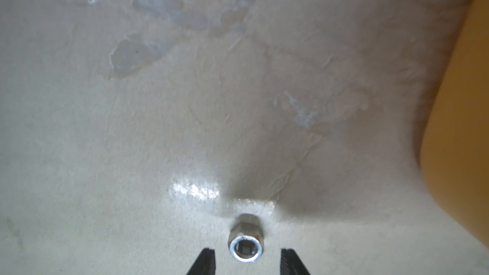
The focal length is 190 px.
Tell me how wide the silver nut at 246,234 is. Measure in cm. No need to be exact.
approximately 2 centimetres
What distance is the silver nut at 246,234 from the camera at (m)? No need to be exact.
approximately 0.11 metres
